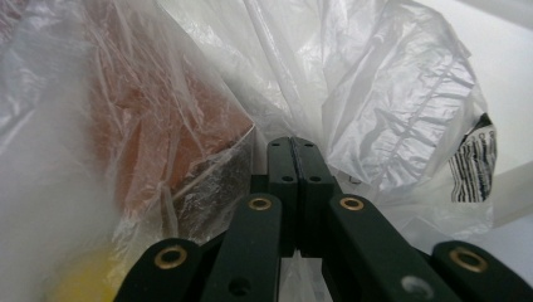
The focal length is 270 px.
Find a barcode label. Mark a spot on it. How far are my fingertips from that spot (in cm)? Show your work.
Where the fingertips would meet: pixel (287, 166), depth: about 11.2 cm
Barcode label: pixel (474, 166), depth: about 12.5 cm
Forward = object depth - fingertip depth = 12.5 - 11.2 = 1.3 cm
Right of the fingertips: about 8.8 cm
Down from the fingertips: about 0.1 cm
Straight-line distance = sqrt(forward^2 + right^2 + down^2) = sqrt(1.3^2 + 8.8^2 + 0.1^2) = 8.9 cm
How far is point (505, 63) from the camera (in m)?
0.17
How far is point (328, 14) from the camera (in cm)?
16.6
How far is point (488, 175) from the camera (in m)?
0.12
